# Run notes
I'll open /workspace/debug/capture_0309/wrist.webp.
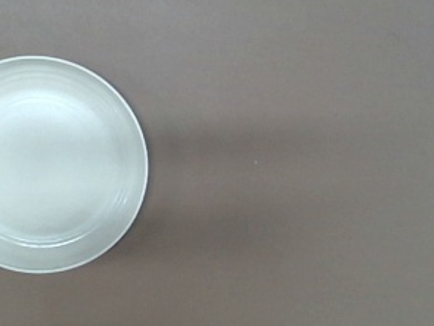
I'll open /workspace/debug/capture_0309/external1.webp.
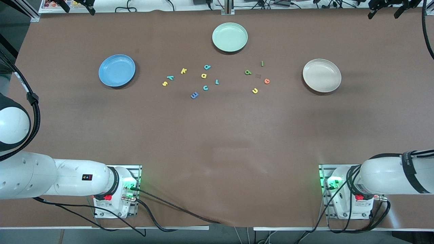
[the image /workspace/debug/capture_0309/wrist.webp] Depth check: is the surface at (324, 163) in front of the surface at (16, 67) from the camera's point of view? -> No.
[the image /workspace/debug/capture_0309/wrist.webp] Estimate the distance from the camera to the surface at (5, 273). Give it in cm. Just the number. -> 52.9
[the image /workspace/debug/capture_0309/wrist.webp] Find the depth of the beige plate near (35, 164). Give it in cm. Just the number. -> 50.9
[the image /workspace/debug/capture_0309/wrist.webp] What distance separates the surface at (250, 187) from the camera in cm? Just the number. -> 54.9
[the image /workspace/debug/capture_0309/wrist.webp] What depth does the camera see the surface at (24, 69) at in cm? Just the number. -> 48.2
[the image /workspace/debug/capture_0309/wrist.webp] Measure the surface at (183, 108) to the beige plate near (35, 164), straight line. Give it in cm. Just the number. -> 14.5
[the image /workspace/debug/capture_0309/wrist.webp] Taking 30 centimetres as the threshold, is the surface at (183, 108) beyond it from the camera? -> Yes.
